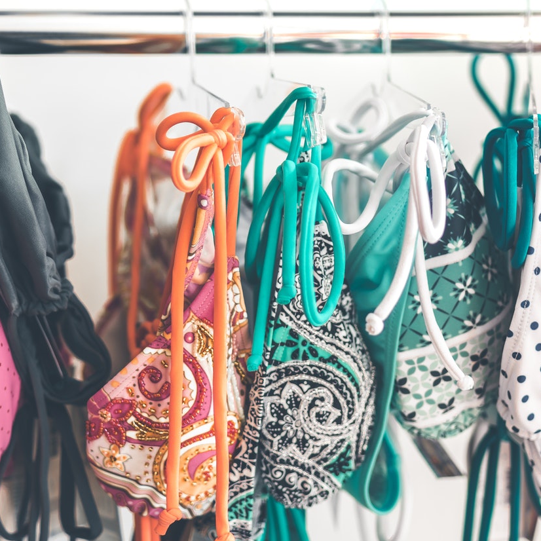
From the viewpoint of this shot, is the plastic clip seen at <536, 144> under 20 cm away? No
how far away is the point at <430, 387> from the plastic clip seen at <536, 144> 13.2 cm
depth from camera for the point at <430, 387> 40.8 cm
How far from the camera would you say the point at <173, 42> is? 40.4 cm
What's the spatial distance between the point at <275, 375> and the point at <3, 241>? 14.7 cm
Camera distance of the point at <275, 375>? 39.1 cm
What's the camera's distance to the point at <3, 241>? 36.7 cm
